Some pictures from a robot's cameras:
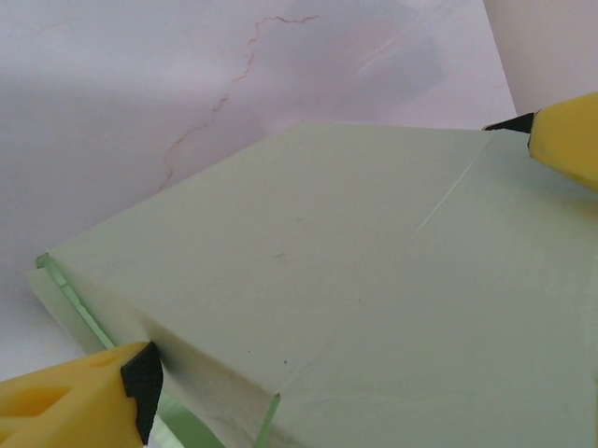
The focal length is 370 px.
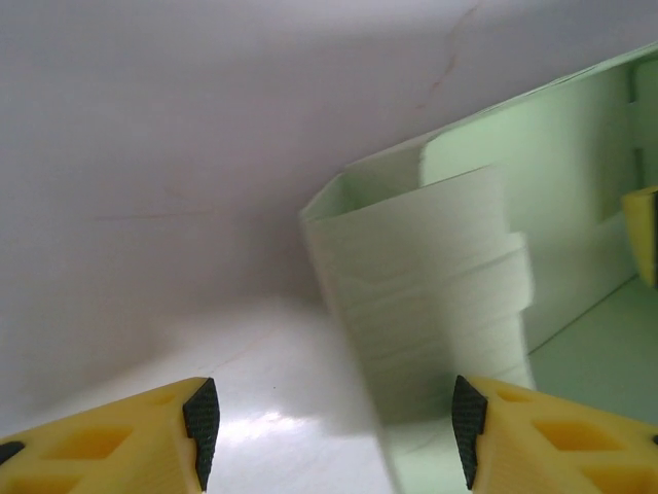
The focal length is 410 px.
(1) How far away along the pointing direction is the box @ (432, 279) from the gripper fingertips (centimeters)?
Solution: 0.6
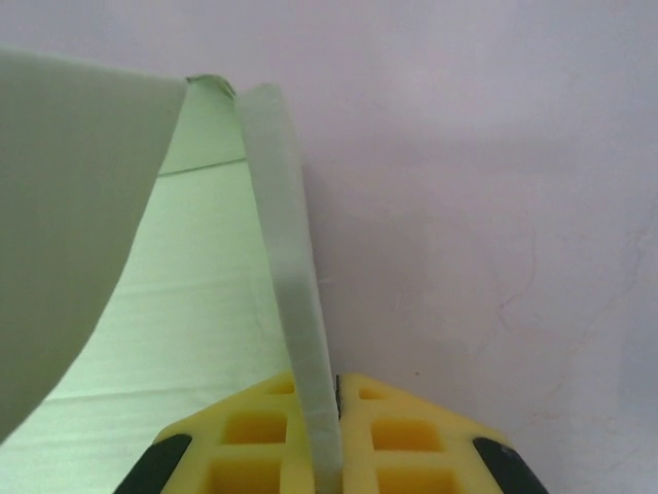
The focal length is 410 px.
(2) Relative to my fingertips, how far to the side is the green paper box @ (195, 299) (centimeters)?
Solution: left 3.6
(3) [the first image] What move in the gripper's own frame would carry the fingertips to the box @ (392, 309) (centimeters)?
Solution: right 1.9, up 2.0, back 0.4
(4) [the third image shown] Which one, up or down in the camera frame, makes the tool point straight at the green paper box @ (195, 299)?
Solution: up
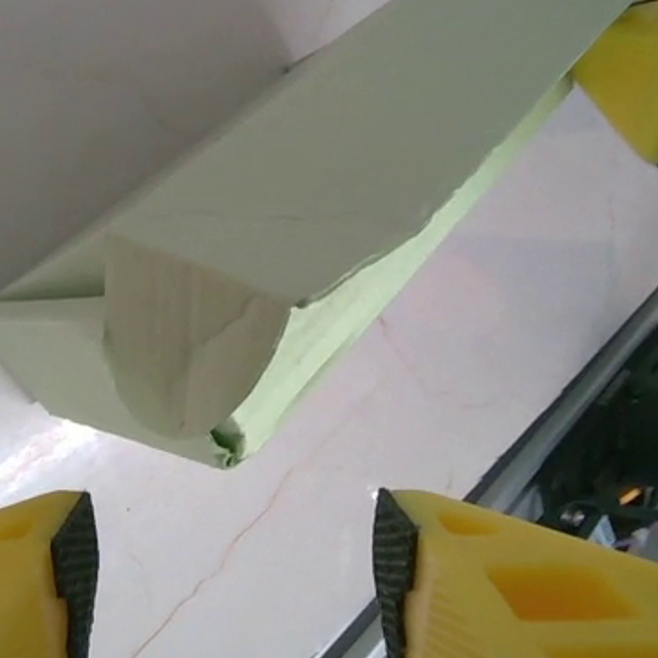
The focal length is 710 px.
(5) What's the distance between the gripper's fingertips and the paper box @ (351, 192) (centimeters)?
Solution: 6.0
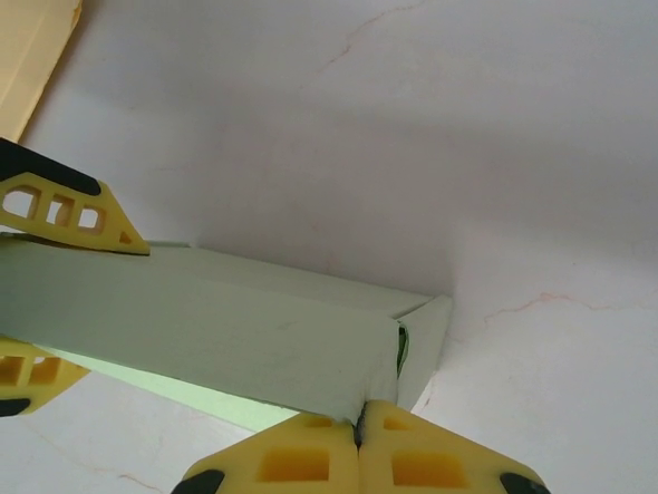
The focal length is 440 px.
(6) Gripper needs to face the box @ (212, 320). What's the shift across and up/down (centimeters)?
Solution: left 3.5, up 1.5
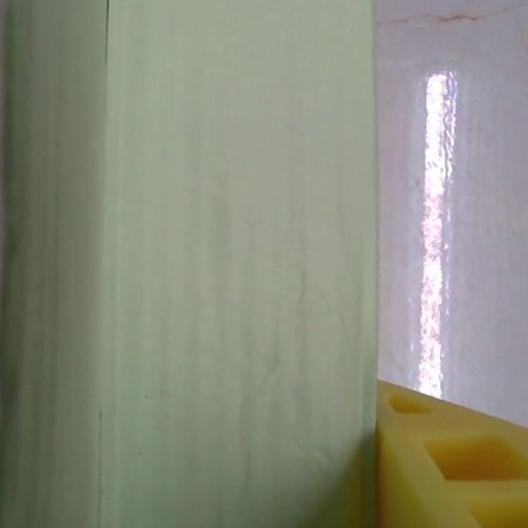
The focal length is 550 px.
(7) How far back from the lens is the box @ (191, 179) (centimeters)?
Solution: 6.5
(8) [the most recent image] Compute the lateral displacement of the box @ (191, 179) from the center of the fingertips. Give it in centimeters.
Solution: left 0.5
